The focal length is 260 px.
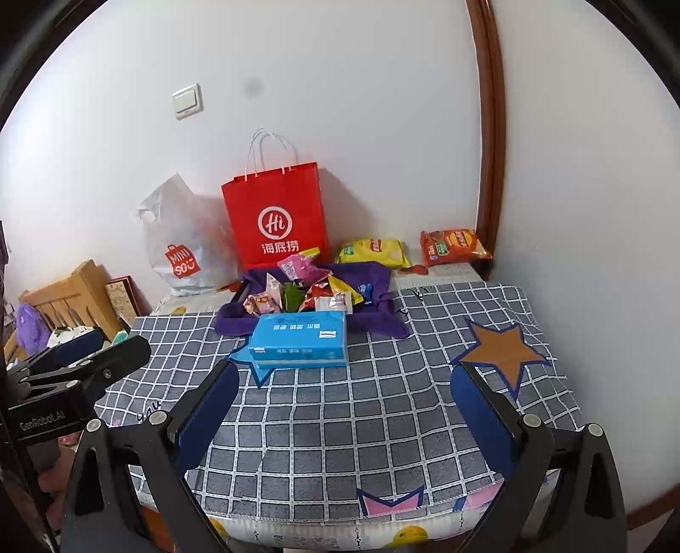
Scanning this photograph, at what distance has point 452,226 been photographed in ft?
2.382

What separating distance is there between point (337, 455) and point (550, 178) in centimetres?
63.4

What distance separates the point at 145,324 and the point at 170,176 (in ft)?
1.383

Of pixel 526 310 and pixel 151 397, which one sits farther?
pixel 526 310

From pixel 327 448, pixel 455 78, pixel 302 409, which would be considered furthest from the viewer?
pixel 455 78

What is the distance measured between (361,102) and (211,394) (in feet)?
2.195

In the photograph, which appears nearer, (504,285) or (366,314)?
(366,314)

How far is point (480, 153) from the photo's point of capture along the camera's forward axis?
59.4 centimetres

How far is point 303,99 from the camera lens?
0.512 m

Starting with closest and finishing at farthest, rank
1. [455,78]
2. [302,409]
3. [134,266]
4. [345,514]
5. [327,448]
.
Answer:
[345,514]
[327,448]
[302,409]
[455,78]
[134,266]

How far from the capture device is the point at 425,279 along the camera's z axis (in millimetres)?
614

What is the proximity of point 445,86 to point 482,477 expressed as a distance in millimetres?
801

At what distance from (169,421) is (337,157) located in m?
0.664

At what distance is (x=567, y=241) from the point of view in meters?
0.372

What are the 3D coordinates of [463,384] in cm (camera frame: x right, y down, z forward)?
(5.0, 4.0, 9.8)

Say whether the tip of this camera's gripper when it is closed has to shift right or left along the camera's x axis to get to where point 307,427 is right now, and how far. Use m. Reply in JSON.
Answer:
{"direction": "left", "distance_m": 0.051}

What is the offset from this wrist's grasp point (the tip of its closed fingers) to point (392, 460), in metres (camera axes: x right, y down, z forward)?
(0.058, 0.178, 0.147)

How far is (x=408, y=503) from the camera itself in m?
0.223

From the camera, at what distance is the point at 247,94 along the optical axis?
0.487 m

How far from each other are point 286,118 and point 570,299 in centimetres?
75.9

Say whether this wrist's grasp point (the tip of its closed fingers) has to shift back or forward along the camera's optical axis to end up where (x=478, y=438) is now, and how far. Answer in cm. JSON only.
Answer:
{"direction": "back", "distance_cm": 5.2}

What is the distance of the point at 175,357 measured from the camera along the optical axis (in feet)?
1.460

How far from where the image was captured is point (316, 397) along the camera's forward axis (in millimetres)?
371

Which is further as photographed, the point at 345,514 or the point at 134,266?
the point at 134,266

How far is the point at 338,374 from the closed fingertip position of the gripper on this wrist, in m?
0.292

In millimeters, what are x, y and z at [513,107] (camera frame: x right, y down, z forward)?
(414, -446, 428)

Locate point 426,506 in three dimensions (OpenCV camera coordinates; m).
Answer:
(0.094, 0.253, 0.216)
